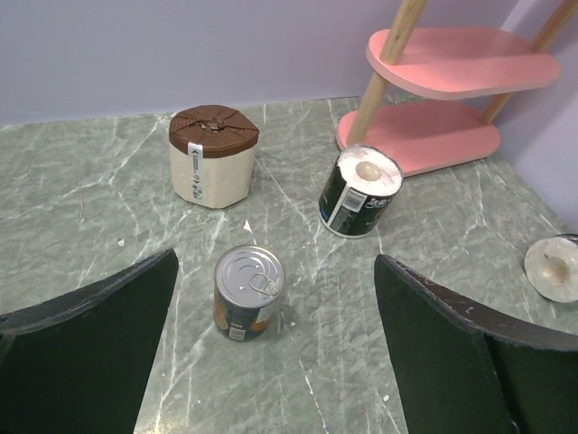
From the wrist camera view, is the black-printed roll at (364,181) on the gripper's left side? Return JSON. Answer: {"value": false}
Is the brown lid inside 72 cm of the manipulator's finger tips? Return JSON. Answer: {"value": true}
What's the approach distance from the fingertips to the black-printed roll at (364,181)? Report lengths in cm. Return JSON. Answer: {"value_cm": 27.3}
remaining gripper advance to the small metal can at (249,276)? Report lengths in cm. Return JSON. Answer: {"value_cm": 10.8}
